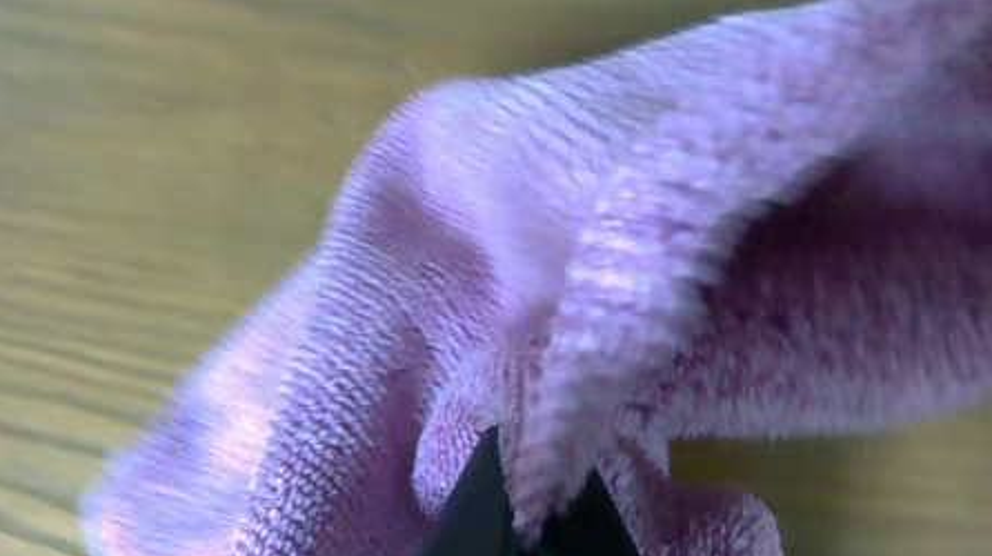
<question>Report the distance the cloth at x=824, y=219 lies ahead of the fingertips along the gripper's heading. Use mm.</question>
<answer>84 mm</answer>
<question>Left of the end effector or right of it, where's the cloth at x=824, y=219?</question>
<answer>right</answer>
